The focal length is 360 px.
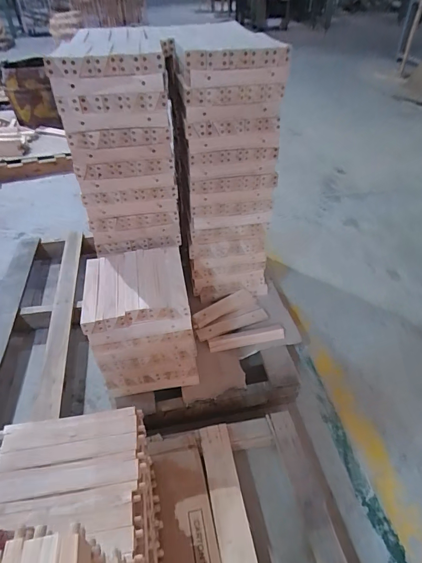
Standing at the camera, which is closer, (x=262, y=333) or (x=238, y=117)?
(x=238, y=117)

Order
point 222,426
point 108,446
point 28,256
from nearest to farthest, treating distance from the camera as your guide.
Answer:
1. point 108,446
2. point 222,426
3. point 28,256

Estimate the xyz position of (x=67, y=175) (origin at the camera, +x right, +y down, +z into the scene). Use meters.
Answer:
(-0.998, -0.738, 2.537)

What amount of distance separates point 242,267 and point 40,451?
31.62 inches

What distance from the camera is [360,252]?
1.63 metres

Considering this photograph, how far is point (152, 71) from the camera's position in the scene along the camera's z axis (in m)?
0.83

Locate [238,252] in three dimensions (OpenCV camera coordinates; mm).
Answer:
(91, -96, 1204)

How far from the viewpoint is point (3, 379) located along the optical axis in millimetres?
1323

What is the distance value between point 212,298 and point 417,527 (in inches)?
33.06

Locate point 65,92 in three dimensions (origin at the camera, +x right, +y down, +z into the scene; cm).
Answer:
(-36.2, -47.1, 90.6)

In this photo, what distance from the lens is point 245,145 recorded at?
3.167ft

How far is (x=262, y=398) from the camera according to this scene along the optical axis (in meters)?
1.07

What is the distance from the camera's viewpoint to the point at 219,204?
108.3cm

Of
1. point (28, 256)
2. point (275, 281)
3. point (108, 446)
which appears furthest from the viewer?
point (28, 256)

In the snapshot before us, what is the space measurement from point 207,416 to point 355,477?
431mm

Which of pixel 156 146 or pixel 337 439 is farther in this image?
pixel 337 439

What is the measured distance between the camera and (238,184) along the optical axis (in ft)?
3.41

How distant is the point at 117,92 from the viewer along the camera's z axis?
2.886 feet

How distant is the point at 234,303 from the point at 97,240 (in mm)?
491

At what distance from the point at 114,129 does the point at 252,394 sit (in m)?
0.81

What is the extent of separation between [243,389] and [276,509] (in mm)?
304

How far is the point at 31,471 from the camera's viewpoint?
2.141 feet

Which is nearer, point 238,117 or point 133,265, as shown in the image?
point 238,117
